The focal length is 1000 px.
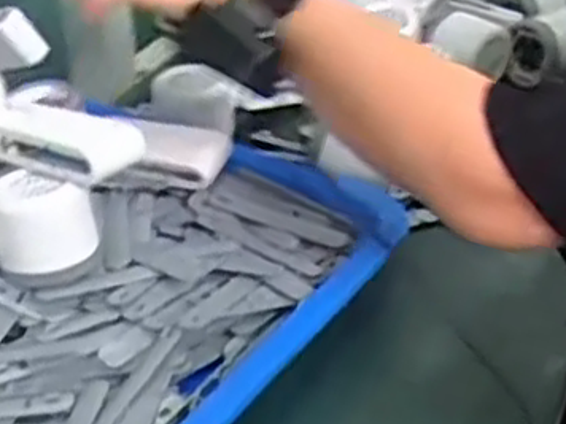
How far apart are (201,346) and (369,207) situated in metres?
0.16

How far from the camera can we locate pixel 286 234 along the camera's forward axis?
62.4 cm

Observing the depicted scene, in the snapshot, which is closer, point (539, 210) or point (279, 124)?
point (539, 210)

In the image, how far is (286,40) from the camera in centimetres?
54.5

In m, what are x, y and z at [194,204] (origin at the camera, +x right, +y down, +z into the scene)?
(-0.058, -0.005, 0.657)

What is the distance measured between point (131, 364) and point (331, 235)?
0.17m

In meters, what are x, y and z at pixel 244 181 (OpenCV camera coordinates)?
(-0.026, -0.020, 0.660)

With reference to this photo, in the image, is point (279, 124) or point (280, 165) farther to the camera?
point (279, 124)

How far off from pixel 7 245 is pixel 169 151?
144mm

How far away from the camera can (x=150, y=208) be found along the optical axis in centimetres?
65.8

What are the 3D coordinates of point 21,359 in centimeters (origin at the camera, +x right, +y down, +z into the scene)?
(-13.9, 7.8, 52.0)

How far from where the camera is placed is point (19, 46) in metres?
0.72

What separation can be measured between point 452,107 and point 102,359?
222 millimetres

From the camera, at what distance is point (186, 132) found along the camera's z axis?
0.66 metres

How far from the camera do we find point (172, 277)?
56.4 centimetres

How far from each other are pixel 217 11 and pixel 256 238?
14.0 cm

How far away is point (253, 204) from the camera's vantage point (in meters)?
0.65

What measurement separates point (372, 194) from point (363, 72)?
145mm

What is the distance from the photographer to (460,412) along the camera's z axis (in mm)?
542

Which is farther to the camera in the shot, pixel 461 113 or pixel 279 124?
pixel 279 124

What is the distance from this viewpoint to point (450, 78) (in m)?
0.51

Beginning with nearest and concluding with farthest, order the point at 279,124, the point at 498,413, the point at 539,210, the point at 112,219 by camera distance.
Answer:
the point at 539,210 → the point at 498,413 → the point at 112,219 → the point at 279,124

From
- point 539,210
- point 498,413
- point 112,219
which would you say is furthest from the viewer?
point 112,219
